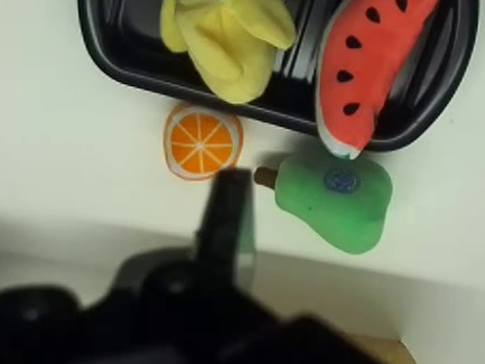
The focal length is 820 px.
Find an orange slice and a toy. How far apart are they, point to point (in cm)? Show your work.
Orange slice: at (202, 130), depth: about 55.6 cm
Toy: at (371, 35), depth: about 51.7 cm
Offset across the image: about 12.8 cm
Depth offset = 55.6 - 51.7 = 3.9 cm
Straight-line distance = sqrt(offset across the image^2 + depth offset^2) = sqrt(12.8^2 + 3.9^2) = 13.4 cm
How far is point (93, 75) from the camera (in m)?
0.581
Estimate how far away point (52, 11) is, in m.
0.563
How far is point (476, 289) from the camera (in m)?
0.644
